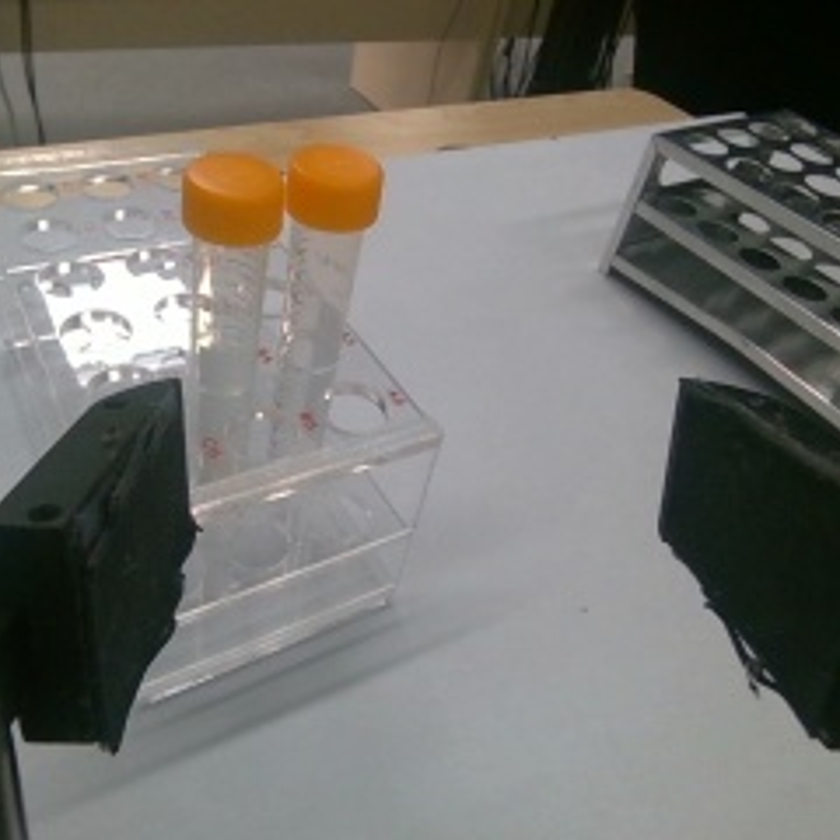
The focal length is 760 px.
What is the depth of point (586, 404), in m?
0.31
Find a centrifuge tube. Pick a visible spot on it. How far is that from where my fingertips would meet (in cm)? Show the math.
Where the fingertips would meet: pixel (417, 433), depth ≈ 11.2 cm
Centrifuge tube: pixel (337, 176), depth ≈ 16.0 cm
Forward = object depth - fingertip depth = 16.0 - 11.2 = 4.8 cm
Right of the fingertips ≈ -1.2 cm
Down from the fingertips ≈ -5.3 cm
Distance = √(forward² + right² + down²) = √(4.8² + (-1.2)² + (-5.3)²) = 7.3 cm
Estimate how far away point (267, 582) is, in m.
0.19
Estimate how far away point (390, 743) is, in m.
0.20
